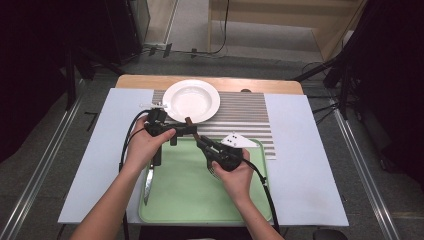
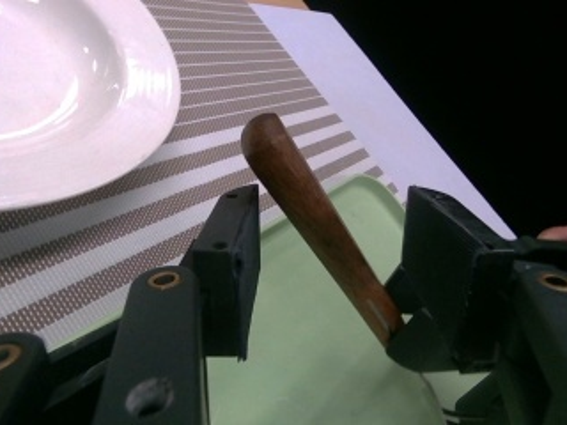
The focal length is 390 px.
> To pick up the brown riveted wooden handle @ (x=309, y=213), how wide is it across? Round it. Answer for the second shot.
About 1 centimeter, judging by the image.
